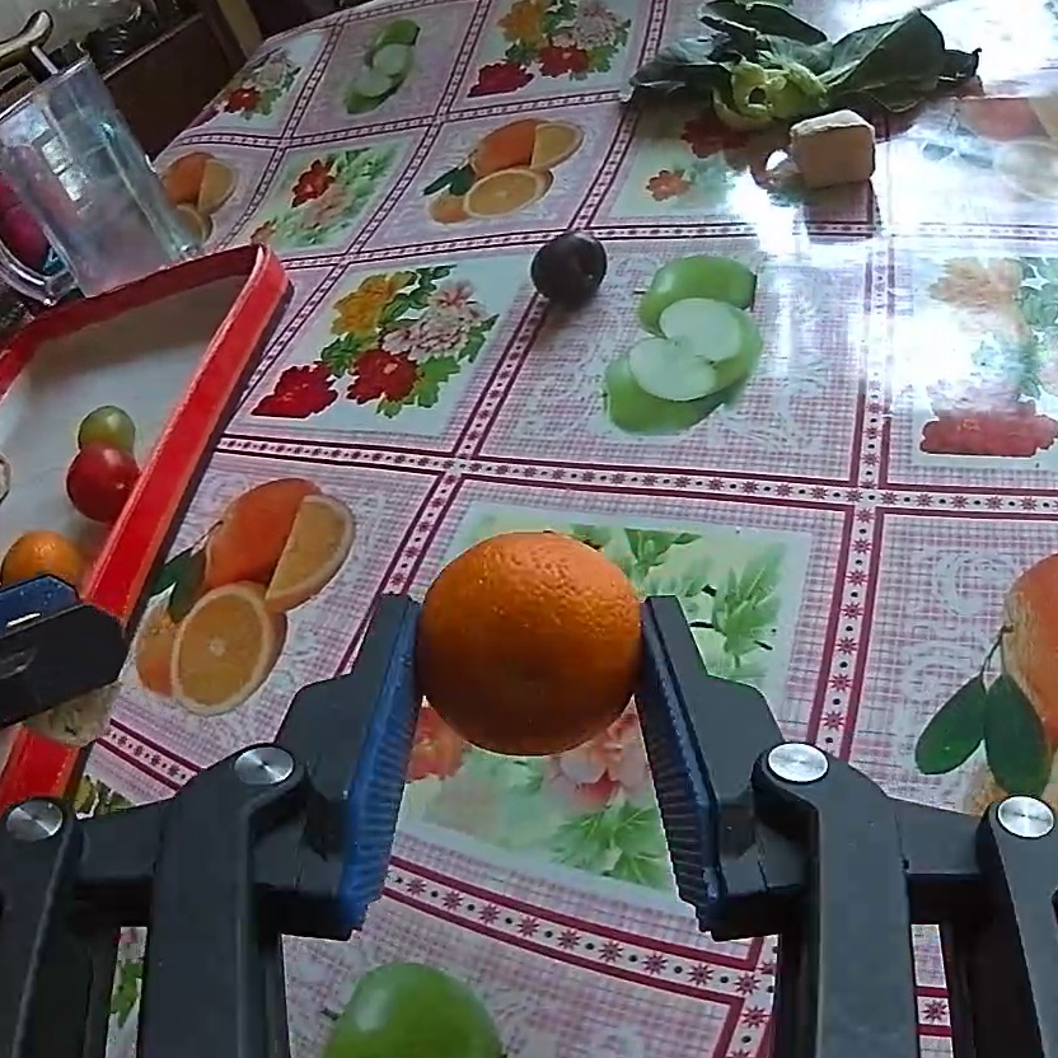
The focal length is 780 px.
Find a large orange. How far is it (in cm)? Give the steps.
Location: (527, 627)
Endpoints: (417, 643), (640, 643)
Span in pixels = 640 − 417 = 223 px
Real span ≈ 3.2 cm
Depth = focal length × real span / span in pixels = 780 × 3.2 / 223 = 11.2 cm
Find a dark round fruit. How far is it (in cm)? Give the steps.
Location: (569, 266)
Endpoints: (543, 295), (597, 242)
Span in pixels = √((597 − 543)² + (295 − 242)²) = 76 px
Real span ≈ 2.8 cm
Depth = focal length × real span / span in pixels = 780 × 2.8 / 76 = 28.7 cm
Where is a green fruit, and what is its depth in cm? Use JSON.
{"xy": [413, 1017], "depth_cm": 12.9}
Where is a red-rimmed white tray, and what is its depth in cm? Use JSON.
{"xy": [167, 346], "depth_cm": 37.4}
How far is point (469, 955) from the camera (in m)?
0.14
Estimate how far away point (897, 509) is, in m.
0.18
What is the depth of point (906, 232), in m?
0.26
